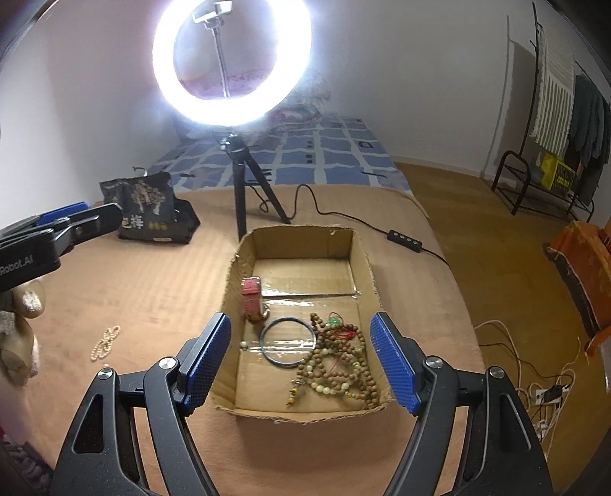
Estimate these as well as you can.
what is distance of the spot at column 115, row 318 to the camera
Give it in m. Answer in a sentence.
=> Measured from the camera, the spot at column 115, row 318 is 0.294 meters away.
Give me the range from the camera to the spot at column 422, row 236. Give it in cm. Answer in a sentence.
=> Seen from the camera, the spot at column 422, row 236 lies at a depth of 43.5 centimeters.
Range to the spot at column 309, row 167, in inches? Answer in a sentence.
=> From where the picture was taken, the spot at column 309, row 167 is about 27.1 inches away.
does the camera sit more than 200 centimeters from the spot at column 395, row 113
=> no
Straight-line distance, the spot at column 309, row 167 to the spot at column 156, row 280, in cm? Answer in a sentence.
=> The distance separating the spot at column 309, row 167 and the spot at column 156, row 280 is roughly 53.4 centimeters.
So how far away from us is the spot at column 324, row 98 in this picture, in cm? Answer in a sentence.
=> The camera sees the spot at column 324, row 98 at a depth of 90.0 centimeters.
